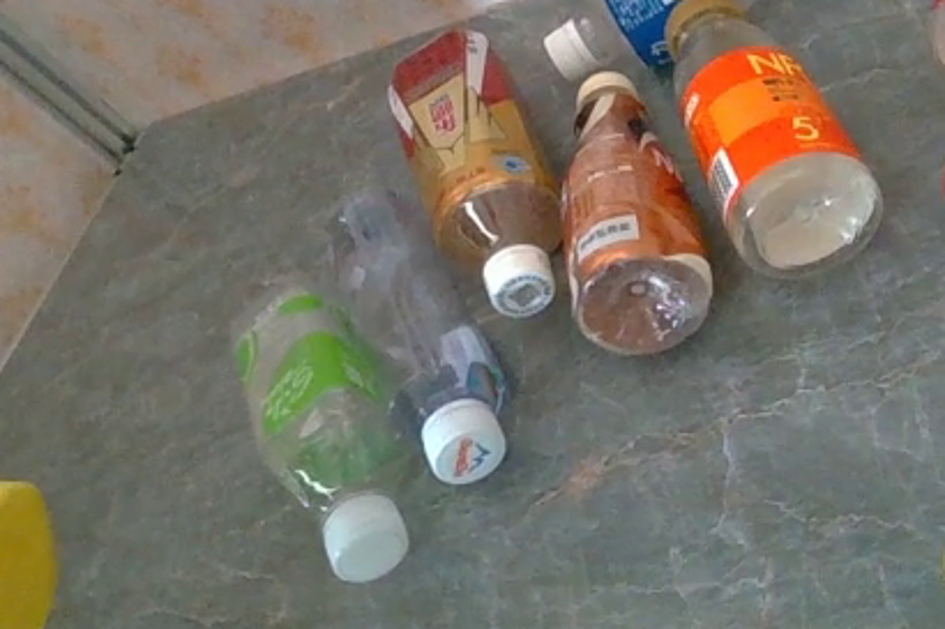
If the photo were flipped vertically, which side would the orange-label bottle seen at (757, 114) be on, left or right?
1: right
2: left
1: right
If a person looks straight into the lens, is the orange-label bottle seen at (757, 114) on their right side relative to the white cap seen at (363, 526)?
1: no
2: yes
1: no
